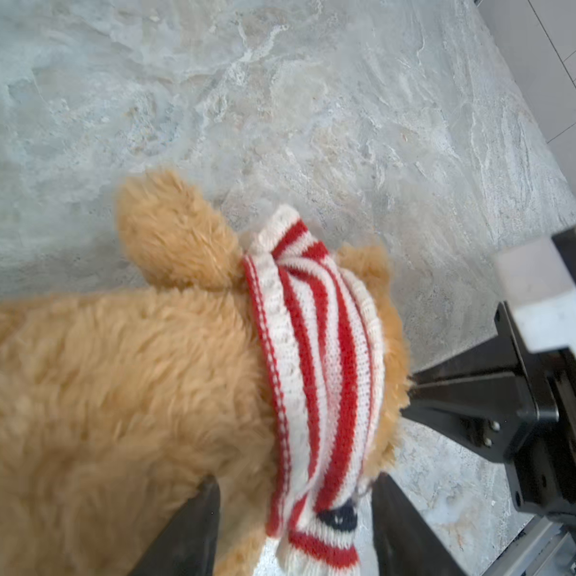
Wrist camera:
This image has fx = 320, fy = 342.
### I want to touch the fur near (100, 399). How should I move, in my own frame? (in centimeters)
6.1 left, 1.7 up and 1.9 forward

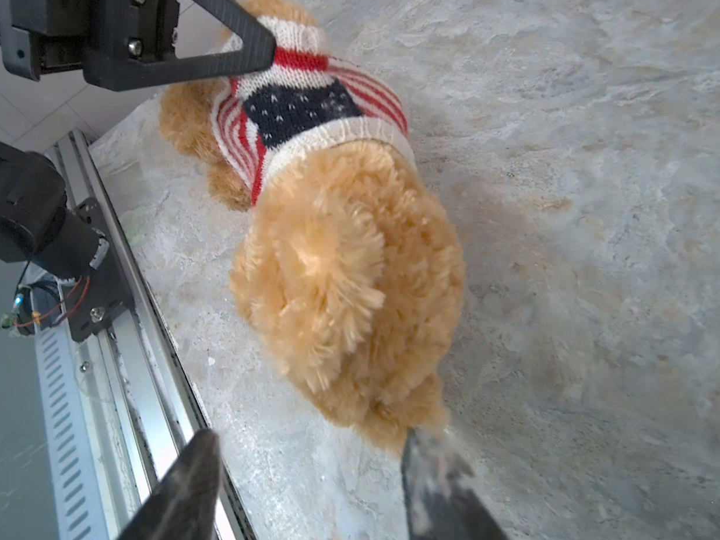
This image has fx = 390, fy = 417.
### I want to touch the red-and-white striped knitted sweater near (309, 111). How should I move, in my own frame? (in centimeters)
0.5 right, 5.1 up and 12.0 forward

